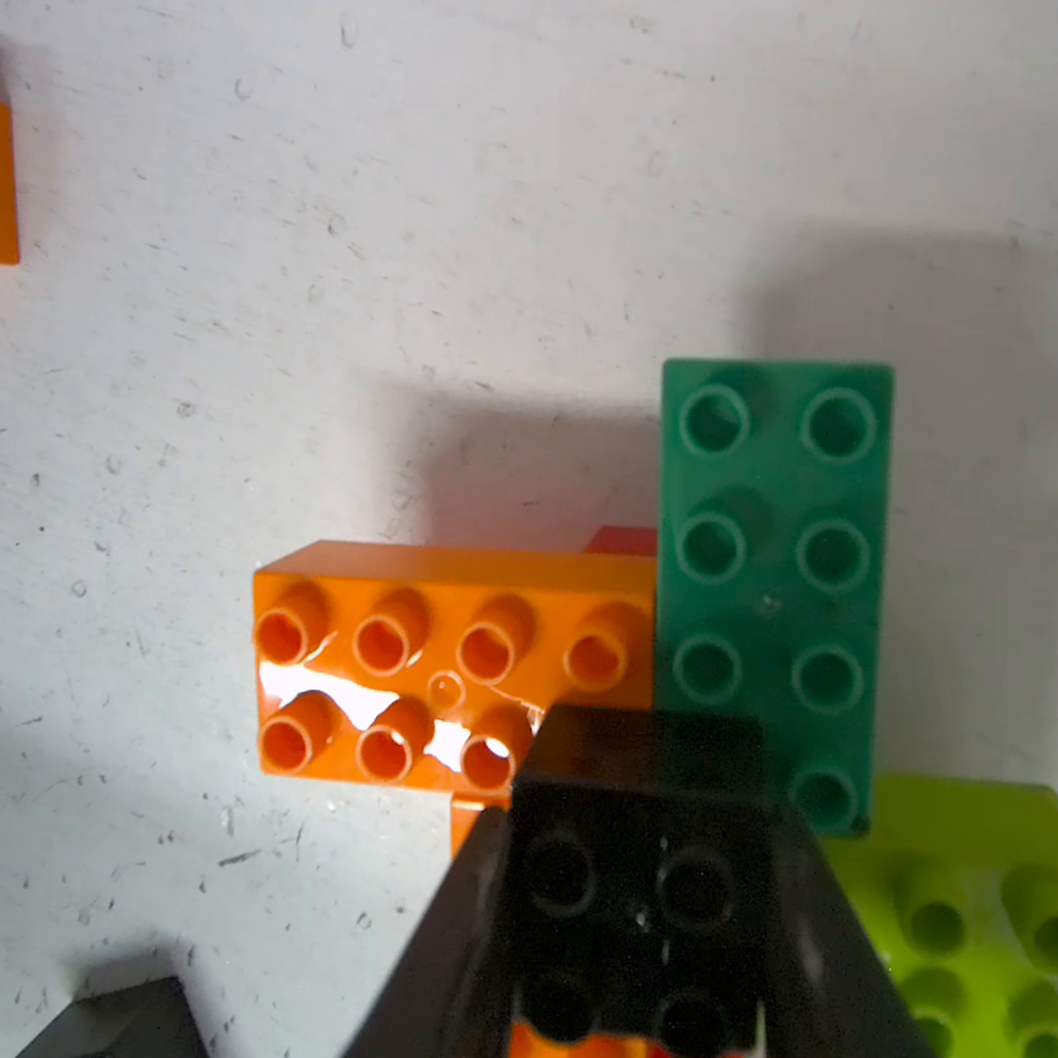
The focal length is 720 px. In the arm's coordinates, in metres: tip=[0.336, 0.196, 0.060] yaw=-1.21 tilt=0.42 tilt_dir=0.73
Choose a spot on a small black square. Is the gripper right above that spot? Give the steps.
Small black square: pixel (640, 917)
Going straight down, the gripper lands at: (641, 842)
Gap right in the picture ≈ 0.002 m
Gap up in the picture ≈ -0.002 m
Picture right, in the arm's axes = (cos(yaw), sin(yaw)) = (cos(-1.21), sin(-1.21)) = (0.353, -0.936)
Picture up, in the arm's axes = (-sin(yaw), cos(yaw)) = (0.936, 0.353)
Move = gap right × picture right + gap up × picture up = 0.002 × (0.353, -0.936) + (-0.002) × (0.936, 0.353) = (-0.001, -0.003) m
Goal = tip + move = (0.336, 0.196) + (-0.001, -0.003) = (0.335, 0.193) m
Length of the move = √((-0.001)² + (-0.003)²) = 0.003 m
Lined up (within 0.02 m)? 0.003 < 0.02, so yes
